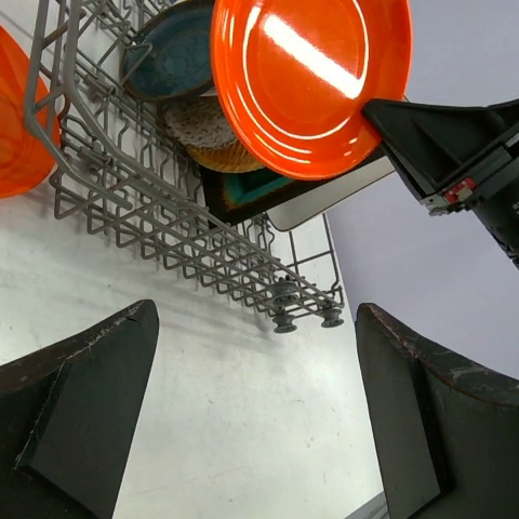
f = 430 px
How far forward of the tool tip is the orange plate located at column 301, row 64, along the tool axis (cm)? Round it. Digits only.
19
left or right of the jaws: the orange plate located at column 301, row 64
right
